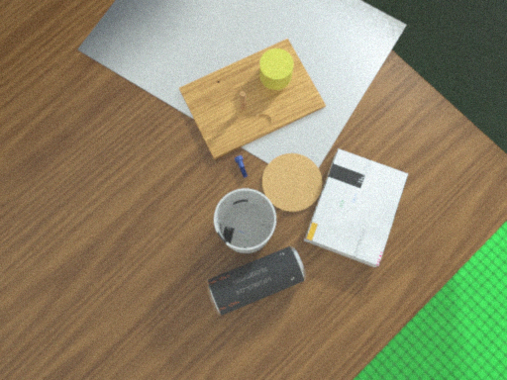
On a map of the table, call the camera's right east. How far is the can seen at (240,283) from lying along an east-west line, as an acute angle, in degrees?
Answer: 22
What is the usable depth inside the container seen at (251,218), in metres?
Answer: 0.073
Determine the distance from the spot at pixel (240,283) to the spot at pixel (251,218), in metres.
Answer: 0.108
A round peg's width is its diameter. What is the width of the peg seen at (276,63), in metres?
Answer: 0.051
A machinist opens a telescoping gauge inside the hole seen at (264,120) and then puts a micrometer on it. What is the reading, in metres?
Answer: 0.022
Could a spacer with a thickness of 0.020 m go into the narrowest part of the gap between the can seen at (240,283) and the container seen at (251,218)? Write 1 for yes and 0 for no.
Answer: 0
